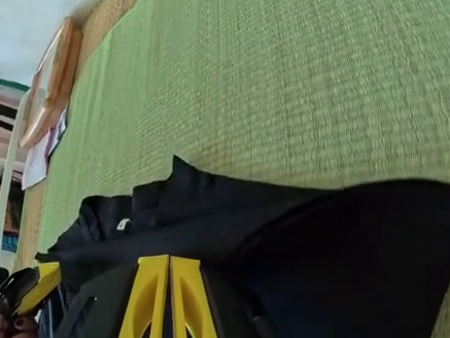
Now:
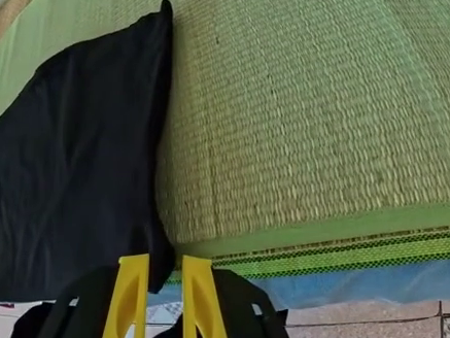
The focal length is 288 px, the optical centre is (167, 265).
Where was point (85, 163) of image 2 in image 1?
out of view
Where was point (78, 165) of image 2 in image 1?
out of view
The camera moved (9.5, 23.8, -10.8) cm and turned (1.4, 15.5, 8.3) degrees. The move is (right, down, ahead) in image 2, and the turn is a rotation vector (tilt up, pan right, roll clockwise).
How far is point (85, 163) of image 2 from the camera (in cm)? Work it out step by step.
Match in image 1: out of view, so can't triangulate
Depth by eye ≈ 32.1 cm
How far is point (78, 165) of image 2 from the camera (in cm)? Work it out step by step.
Match in image 1: out of view, so can't triangulate
Depth by eye ≈ 33.1 cm
